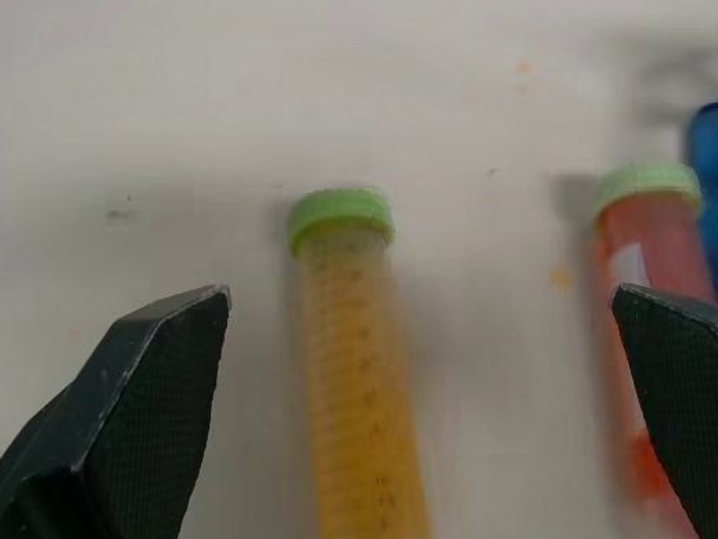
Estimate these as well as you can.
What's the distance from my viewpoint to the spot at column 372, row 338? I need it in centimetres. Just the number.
15.0
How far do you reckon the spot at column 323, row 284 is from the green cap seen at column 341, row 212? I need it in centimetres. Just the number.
2.2
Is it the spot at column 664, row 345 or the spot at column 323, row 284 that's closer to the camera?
spot at column 664, row 345
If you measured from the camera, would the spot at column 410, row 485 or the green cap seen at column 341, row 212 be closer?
spot at column 410, row 485
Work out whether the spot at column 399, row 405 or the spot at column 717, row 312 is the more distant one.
spot at column 399, row 405
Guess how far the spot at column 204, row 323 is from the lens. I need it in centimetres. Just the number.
9.0
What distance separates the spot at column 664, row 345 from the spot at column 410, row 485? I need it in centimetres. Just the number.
7.7
